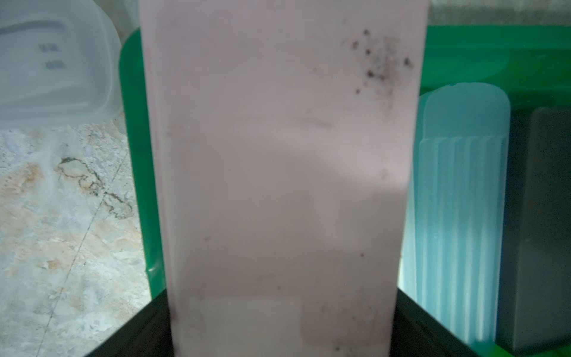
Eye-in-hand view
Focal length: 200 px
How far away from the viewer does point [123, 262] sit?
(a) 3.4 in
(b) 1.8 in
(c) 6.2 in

c

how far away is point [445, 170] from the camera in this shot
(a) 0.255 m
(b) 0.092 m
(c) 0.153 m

c

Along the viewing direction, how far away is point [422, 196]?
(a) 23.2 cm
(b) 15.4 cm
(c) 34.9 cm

b

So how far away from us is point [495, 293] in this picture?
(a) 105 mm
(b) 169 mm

b

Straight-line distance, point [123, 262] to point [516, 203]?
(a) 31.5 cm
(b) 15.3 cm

a

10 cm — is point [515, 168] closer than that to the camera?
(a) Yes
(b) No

b

